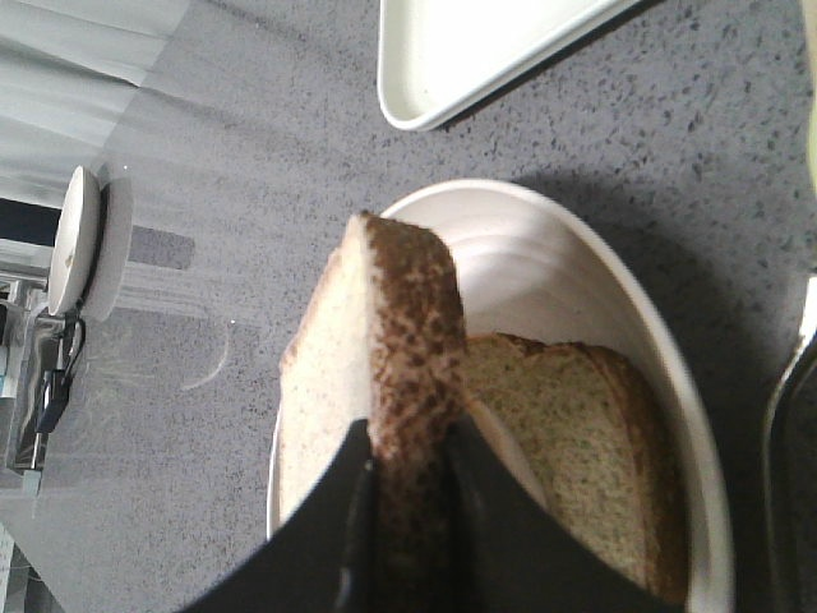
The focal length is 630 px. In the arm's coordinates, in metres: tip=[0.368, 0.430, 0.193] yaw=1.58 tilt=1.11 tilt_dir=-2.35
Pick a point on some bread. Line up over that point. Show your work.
Bread: pixel (580, 411)
Where the gripper would land: (604, 470)
Error right in the image ≈ -0.005 m
Error up in the image ≈ 0.013 m
Image right, in the arm's axes = (cos(yaw), sin(yaw)) = (cos(1.58), sin(1.58)) = (-0.009, 1.000)
Image up, in the arm's axes = (-sin(yaw), cos(yaw)) = (-1.000, -0.009)
Move = error right × image right + error up × image up = -0.005 × (-0.009, 1.000) + 0.013 × (-1.000, -0.009) = (-0.013, -0.005) m
Goal = tip + move = (0.368, 0.430) + (-0.013, -0.005) = (0.355, 0.425) m
Distance to move = √((-0.013)² + (-0.005)²) = 0.014 m
Lined up before the move (within 0.02 m)? 0.014 < 0.02, so yes
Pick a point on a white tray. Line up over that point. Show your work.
White tray: pixel (449, 51)
Where the gripper would land: (604, 470)
Error right in the image ≈ -0.065 m
Error up in the image ≈ 0.169 m
Image right, in the arm's axes = (cos(yaw), sin(yaw)) = (cos(1.58), sin(1.58)) = (-0.009, 1.000)
Image up, in the arm's axes = (-sin(yaw), cos(yaw)) = (-1.000, -0.009)
Move = error right × image right + error up × image up = -0.065 × (-0.009, 1.000) + 0.169 × (-1.000, -0.009) = (-0.168, -0.067) m
Goal = tip + move = (0.368, 0.430) + (-0.168, -0.067) = (0.200, 0.363) m
Distance to move = √((-0.168)² + (-0.067)²) = 0.181 m
Lined up before the move (within 0.02 m)? 0.181 ≥ 0.02, so no
